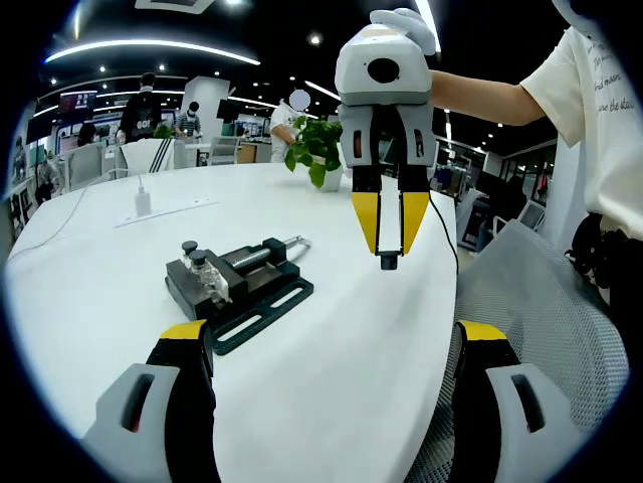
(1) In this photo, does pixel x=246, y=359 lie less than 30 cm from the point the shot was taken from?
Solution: yes
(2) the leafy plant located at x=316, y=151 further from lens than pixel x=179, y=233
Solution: yes
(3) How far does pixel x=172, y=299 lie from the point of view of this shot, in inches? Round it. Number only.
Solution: 7
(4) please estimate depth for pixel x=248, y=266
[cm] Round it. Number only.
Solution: 23
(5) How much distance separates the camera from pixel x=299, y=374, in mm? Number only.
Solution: 153
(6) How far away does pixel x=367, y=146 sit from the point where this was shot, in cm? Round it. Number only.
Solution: 16
